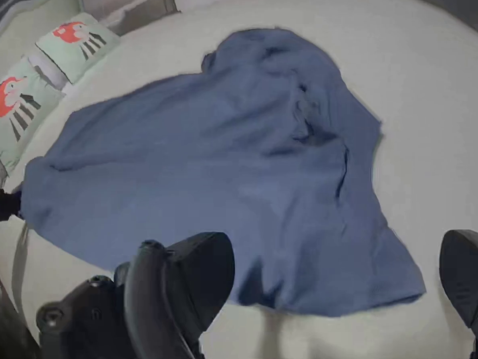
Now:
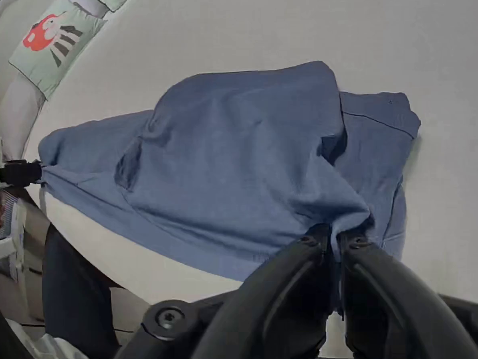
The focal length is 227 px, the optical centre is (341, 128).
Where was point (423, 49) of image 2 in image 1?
[424, 171]
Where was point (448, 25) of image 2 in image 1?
[445, 124]
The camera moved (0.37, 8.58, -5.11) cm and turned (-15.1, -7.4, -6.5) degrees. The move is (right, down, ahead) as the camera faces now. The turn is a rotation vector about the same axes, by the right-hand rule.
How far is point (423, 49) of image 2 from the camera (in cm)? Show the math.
Same point in image 1: (424, 171)
Lens distortion: too large to triangulate
Estimated depth ≈ 23.5 cm
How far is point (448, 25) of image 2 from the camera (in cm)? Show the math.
Same point in image 1: (445, 124)
Lens distortion: too large to triangulate
Estimated depth ≈ 25.8 cm
